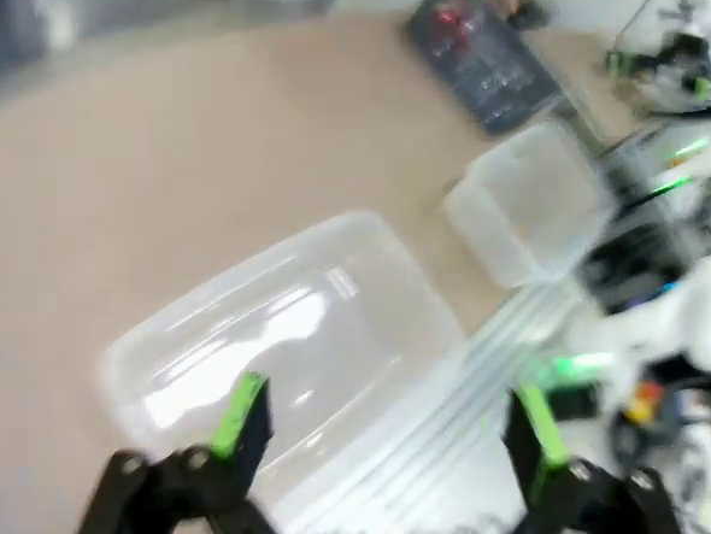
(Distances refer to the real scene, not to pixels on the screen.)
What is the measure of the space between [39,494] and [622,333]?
964 millimetres

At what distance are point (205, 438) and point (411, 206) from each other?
16.75 inches

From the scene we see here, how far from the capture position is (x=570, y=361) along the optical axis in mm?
850

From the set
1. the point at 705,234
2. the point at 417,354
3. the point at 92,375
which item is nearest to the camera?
the point at 92,375

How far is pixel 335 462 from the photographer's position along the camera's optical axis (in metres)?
0.446

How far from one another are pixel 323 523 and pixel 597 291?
1.894 metres

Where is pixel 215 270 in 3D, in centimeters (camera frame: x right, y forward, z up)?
(-16.1, 48.4, -0.4)

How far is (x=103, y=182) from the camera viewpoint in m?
0.459

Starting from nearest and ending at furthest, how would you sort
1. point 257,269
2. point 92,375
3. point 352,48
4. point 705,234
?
point 92,375
point 257,269
point 352,48
point 705,234

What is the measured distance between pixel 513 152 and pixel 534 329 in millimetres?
368

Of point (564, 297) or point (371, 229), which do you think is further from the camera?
point (564, 297)

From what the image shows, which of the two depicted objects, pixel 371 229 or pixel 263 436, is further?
pixel 371 229

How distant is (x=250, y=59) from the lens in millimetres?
620

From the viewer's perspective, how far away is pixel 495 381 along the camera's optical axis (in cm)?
77.1

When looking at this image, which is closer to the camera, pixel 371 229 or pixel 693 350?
pixel 371 229

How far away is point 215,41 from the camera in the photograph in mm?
605

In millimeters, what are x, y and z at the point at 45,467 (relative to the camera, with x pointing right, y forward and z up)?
(-319, 332, -200)

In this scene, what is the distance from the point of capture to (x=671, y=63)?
0.340 metres

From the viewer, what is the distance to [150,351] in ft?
1.383

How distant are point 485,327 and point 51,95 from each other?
0.826m

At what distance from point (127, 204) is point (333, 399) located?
1.094 ft

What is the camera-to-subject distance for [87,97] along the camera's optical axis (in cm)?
48.4

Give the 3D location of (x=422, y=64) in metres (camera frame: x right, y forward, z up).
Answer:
(0.130, 0.793, 0.400)
